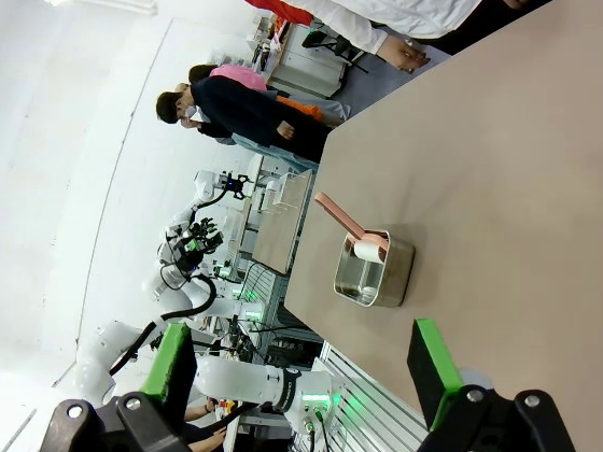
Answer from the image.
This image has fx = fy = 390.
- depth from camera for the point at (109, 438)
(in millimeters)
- approx. 95 mm
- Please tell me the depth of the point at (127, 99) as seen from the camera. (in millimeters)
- approx. 3721 mm
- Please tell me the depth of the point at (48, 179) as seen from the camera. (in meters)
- approx. 3.469 m
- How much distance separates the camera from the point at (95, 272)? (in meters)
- approx. 3.693 m
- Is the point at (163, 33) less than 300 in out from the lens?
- yes
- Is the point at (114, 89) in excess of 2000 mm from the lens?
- yes
